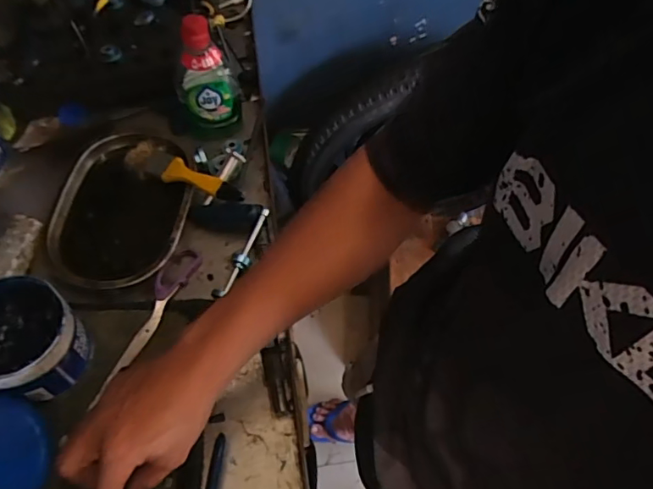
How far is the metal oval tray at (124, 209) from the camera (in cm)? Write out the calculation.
Edges: (113, 134), (113, 291)
Real size ≈ 18.7 cm
Apparent size = 291 - 134 = 157 px
Focal length ≈ 520 px
Distance from the camera = focal length * real size / apparent size = 520 * 18.7 / 157 = 61.9 cm
